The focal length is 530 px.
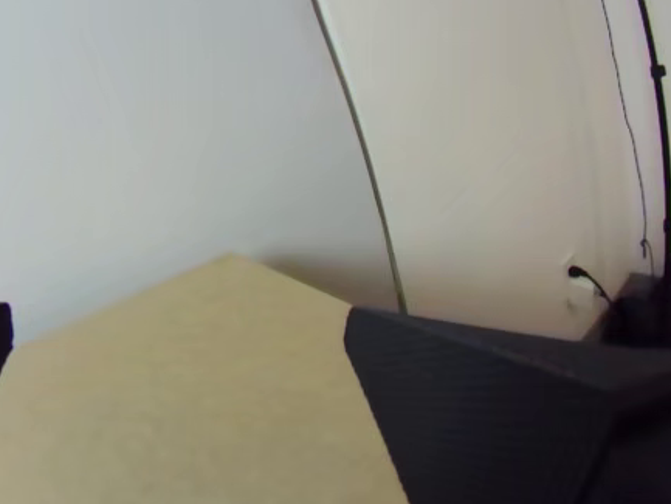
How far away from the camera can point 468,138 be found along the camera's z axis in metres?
0.888

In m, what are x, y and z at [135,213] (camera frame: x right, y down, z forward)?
(-0.223, -0.042, 0.567)

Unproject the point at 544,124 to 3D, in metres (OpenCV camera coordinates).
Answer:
(0.453, -0.244, 1.041)

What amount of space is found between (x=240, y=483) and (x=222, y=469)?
18mm

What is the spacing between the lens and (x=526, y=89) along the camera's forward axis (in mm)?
983

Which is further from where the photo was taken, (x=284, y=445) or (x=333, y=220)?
(x=333, y=220)

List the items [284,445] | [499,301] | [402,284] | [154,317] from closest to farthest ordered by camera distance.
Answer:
[284,445] → [154,317] → [402,284] → [499,301]

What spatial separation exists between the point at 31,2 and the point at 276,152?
34.6 cm

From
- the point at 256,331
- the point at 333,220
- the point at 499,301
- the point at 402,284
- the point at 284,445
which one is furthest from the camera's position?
the point at 499,301

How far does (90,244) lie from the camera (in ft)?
1.780

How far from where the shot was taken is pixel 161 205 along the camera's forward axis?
23.02 inches

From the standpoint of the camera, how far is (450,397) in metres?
0.080

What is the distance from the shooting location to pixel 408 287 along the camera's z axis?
2.817ft

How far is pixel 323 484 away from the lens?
0.257 m

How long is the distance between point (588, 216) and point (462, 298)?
1.690 ft

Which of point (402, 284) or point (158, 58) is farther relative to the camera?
point (402, 284)

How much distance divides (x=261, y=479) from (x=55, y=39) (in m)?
0.476

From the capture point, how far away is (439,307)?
919mm

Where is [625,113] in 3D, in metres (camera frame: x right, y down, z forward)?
(0.837, -0.336, 1.298)

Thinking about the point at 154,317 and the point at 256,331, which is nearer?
the point at 256,331

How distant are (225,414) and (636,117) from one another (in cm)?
146.2

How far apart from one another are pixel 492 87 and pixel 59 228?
29.78 inches

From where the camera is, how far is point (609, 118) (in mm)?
1254
